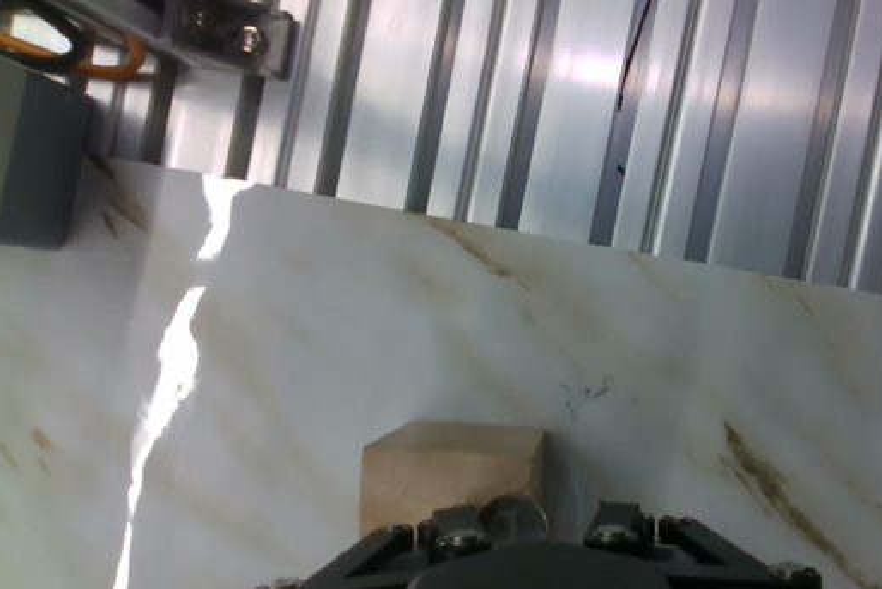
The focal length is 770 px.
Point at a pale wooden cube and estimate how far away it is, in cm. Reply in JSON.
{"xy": [436, 464], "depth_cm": 26.5}
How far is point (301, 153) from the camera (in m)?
0.34
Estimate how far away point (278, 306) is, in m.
0.33
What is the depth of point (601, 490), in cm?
31.9
